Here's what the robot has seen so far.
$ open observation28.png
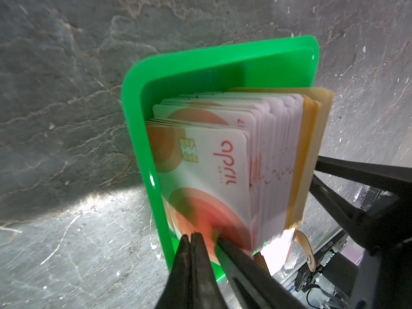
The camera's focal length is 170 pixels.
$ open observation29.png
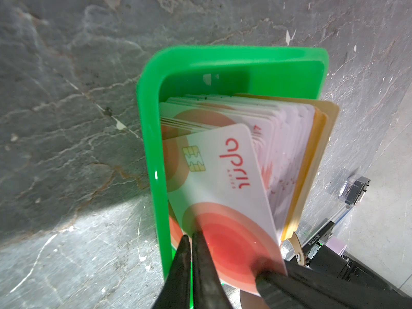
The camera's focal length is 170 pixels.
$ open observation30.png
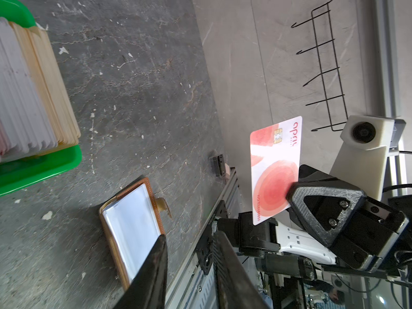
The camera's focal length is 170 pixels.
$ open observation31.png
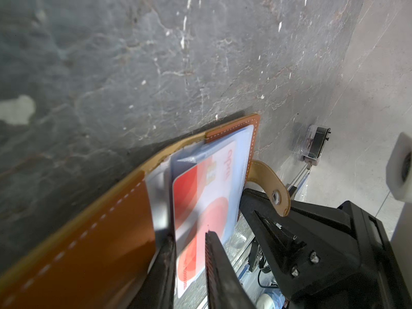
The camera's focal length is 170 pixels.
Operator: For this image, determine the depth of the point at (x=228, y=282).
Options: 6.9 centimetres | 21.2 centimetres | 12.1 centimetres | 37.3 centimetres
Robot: 6.9 centimetres
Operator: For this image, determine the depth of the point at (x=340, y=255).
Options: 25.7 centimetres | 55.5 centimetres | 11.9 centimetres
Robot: 11.9 centimetres
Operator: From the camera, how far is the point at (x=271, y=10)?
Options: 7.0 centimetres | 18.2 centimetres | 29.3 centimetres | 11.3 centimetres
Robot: 11.3 centimetres
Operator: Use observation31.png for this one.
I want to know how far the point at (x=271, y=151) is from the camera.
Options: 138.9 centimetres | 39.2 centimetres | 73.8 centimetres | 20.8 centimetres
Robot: 20.8 centimetres
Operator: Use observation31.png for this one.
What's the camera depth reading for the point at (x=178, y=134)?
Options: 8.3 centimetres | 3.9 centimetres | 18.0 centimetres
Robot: 8.3 centimetres
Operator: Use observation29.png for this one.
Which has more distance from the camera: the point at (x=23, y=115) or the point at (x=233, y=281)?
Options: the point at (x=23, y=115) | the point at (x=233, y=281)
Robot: the point at (x=233, y=281)
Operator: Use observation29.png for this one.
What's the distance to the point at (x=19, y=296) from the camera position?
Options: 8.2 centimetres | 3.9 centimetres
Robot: 8.2 centimetres
